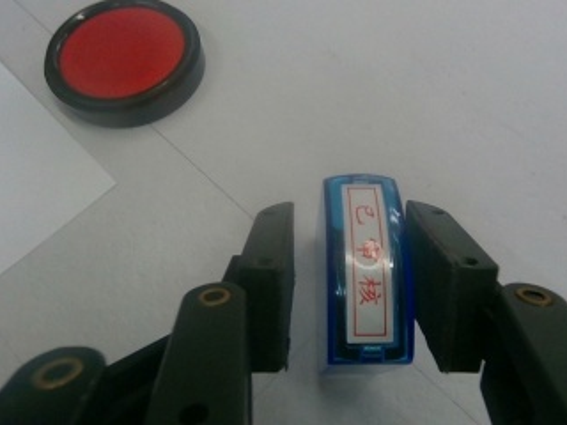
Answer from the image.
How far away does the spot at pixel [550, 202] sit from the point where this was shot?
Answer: 0.150 metres
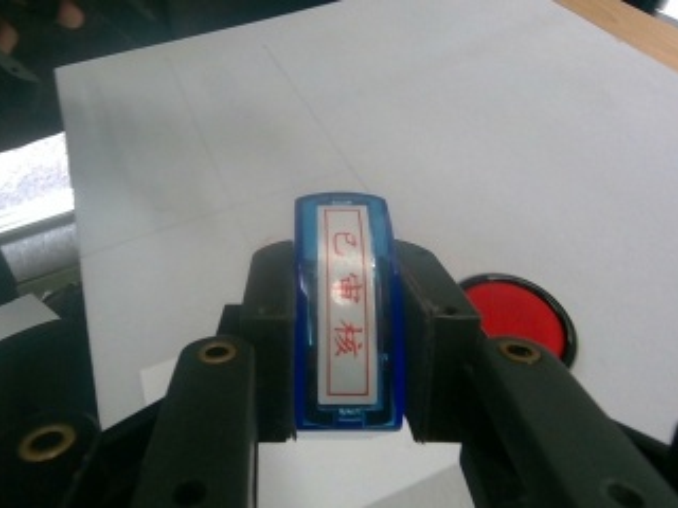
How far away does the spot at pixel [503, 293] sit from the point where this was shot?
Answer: 0.265 metres
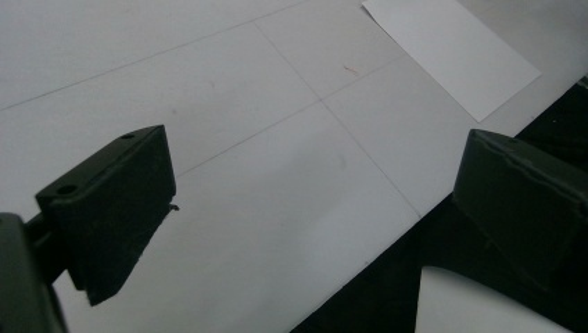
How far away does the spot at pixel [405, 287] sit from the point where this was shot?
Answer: 0.179 metres
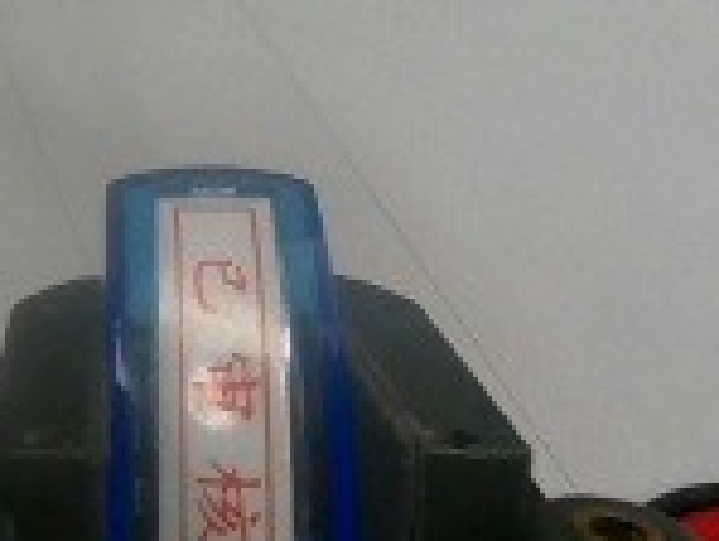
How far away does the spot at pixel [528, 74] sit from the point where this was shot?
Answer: 0.384 metres
